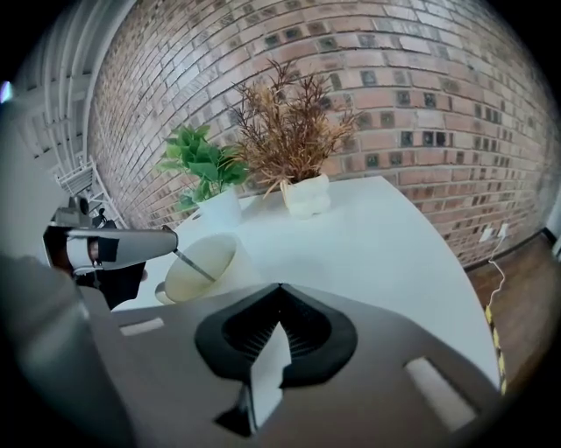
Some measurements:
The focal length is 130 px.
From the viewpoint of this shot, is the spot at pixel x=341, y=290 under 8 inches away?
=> Yes
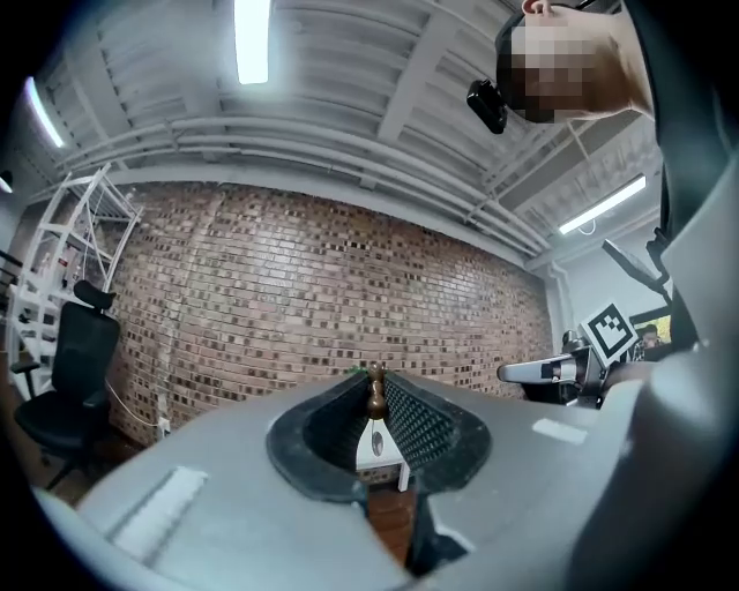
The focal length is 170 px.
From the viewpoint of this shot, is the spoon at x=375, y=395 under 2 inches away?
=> No
